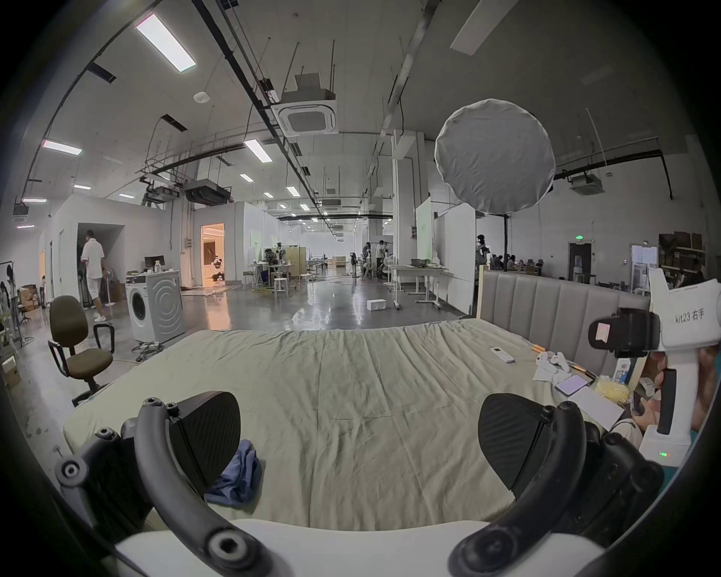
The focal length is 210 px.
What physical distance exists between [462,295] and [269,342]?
2988mm

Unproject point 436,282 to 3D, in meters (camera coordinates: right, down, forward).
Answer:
(1.554, -0.145, 4.195)

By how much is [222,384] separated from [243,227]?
22.218 feet

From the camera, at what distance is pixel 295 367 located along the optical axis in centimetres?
79.5

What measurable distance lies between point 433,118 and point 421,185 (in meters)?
2.083

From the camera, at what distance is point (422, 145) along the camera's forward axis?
5.495 metres

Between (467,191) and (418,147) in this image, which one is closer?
(467,191)

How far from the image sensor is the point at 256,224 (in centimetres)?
669.5

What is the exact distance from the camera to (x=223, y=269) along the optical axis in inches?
243.31

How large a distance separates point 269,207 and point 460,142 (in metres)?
7.670

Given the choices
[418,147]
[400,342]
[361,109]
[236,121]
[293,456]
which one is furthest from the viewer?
[418,147]

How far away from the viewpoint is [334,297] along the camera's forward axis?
4.842 m

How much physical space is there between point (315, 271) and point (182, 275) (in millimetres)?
4562

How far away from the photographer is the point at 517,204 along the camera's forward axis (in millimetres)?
1168

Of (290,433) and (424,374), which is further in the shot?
(424,374)

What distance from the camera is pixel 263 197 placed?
6.999 m

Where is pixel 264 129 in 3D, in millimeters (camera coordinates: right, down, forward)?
(-2196, -3659, 3656)

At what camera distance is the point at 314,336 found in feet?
3.753

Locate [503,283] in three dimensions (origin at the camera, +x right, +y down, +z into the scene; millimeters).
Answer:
(871, -36, 1122)

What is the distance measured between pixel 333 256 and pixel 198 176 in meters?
5.602

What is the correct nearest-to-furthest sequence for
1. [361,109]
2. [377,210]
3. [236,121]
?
[236,121] < [361,109] < [377,210]

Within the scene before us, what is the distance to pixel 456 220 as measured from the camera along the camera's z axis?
3.269m
